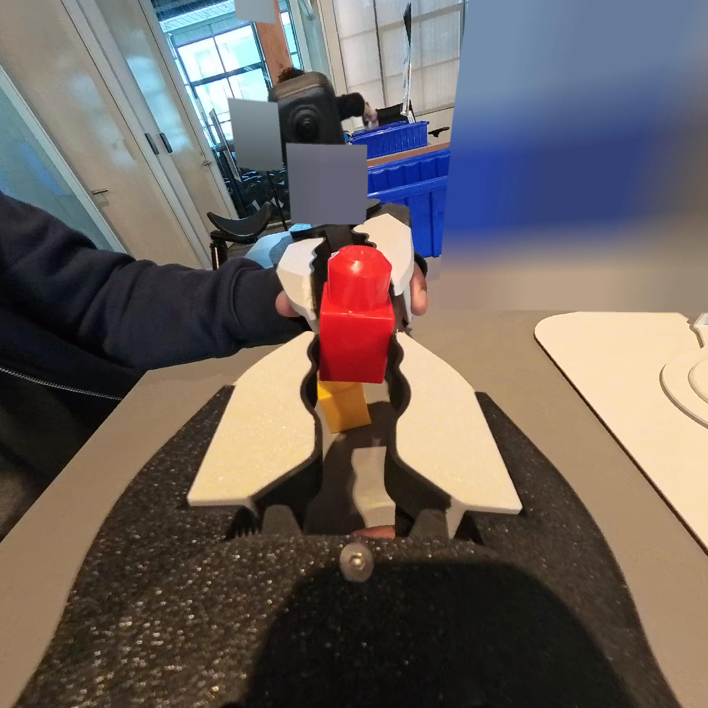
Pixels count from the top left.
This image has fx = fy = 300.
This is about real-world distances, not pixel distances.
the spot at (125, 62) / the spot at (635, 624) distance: 3.788 m
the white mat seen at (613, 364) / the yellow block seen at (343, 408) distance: 0.198 m
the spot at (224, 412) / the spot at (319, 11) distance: 7.329 m
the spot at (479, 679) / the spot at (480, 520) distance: 0.025 m
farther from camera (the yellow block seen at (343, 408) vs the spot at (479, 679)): the yellow block seen at (343, 408)
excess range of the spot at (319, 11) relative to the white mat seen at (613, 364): 4.606 m
